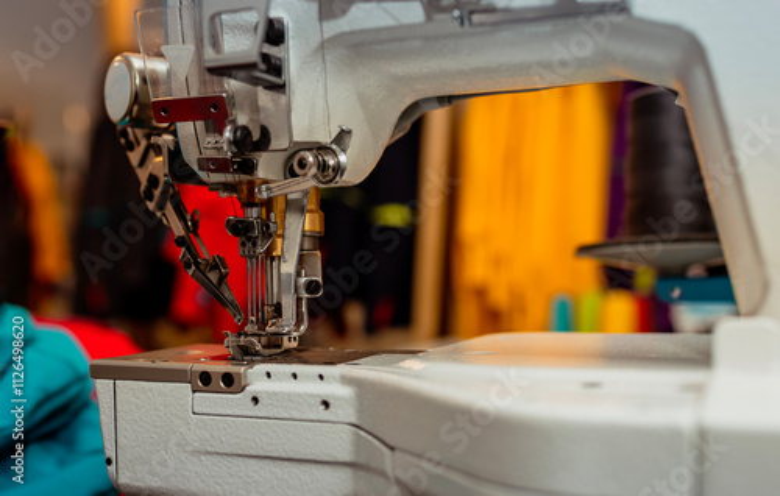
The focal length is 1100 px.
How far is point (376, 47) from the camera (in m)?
0.484
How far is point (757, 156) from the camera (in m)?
0.446
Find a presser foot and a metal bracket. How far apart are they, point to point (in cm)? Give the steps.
Presser foot: at (258, 345), depth ≈ 50.0 cm
Metal bracket: at (192, 109), depth ≈ 49.3 cm
Gap in the image plane ≈ 11.0 cm
Depth gap = 50.0 - 49.3 = 0.7 cm
Distance = sqrt(gap in the image plane^2 + depth gap^2) = sqrt(11.0^2 + 0.7^2) = 11.0 cm
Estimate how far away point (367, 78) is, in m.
0.492
